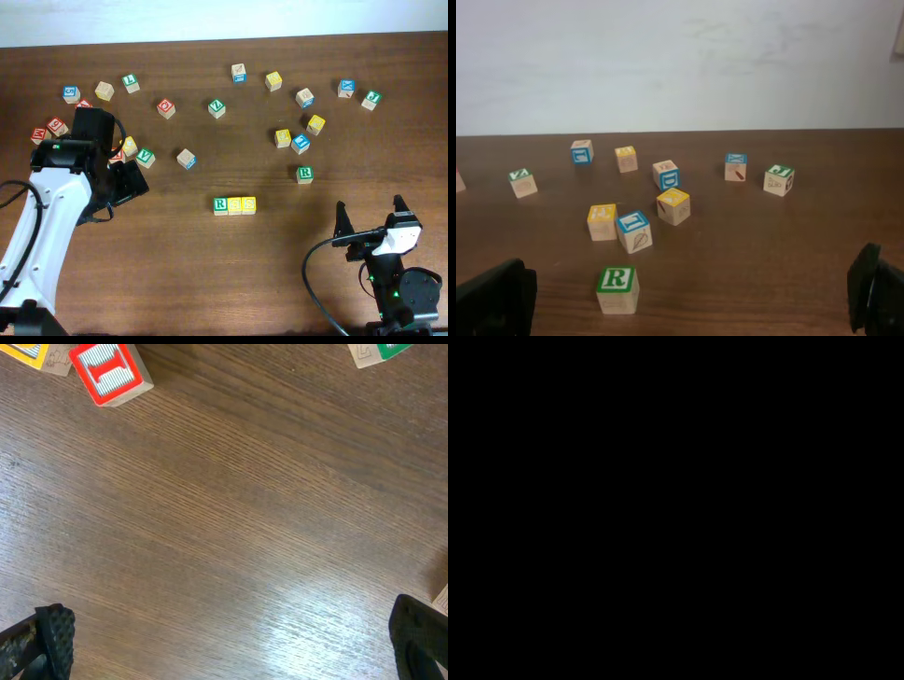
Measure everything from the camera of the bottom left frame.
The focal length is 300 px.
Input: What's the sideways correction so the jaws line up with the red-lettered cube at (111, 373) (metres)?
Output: Best guess: 0.06 m to the left.
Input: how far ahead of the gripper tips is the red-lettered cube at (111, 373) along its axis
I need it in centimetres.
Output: Still 10 cm.
